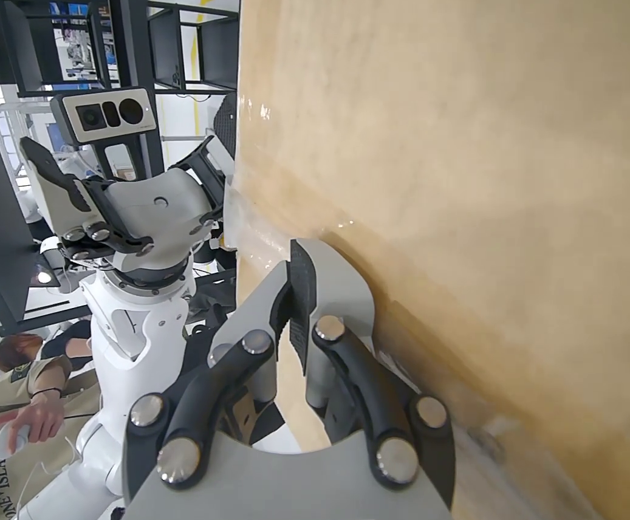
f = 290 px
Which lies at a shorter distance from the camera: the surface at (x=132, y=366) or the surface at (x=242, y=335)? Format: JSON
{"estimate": "surface at (x=242, y=335)"}

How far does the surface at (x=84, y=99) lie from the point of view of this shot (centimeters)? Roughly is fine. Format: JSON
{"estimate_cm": 18}

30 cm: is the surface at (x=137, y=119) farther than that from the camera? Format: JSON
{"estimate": false}

